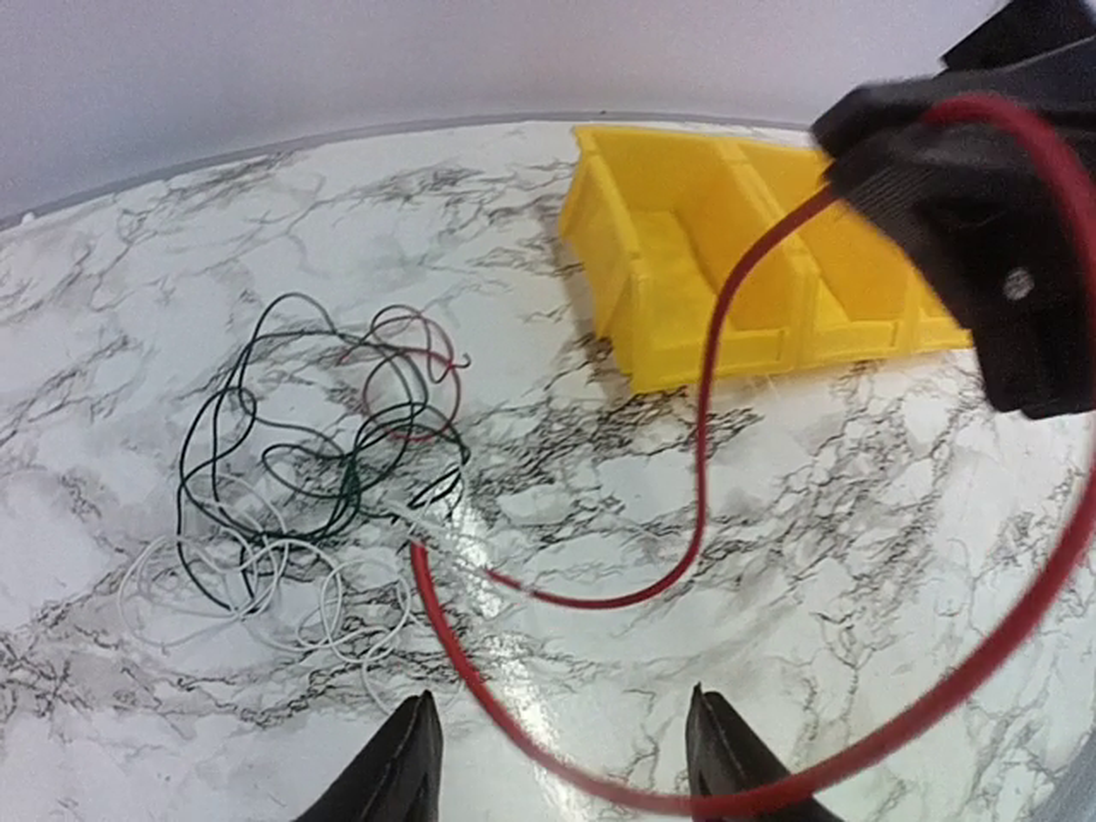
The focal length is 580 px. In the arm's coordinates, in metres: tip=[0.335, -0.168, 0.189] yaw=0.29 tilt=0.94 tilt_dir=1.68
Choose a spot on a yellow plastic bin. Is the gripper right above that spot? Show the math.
Yellow plastic bin: pixel (663, 206)
Spot straight below the gripper: (474, 712)
Offset right in the picture ≈ 0.126 m
Offset up in the picture ≈ 0.356 m
Picture right, in the arm's axes = (cos(yaw), sin(yaw)) = (cos(0.29), sin(0.29)) = (0.958, 0.286)
Picture up, in the arm's axes = (-sin(yaw), cos(yaw)) = (-0.286, 0.958)
Move = offset right · picture right + offset up · picture up = 0.126 · (0.958, 0.286) + 0.356 · (-0.286, 0.958) = (0.019, 0.377) m
Goal = tip + move = (0.335, -0.168) + (0.019, 0.377) = (0.354, 0.209) m
Length of the move = √(0.019² + 0.377²) = 0.377 m
Lined up (within 0.02 m)? 0.377 ≥ 0.02, so no
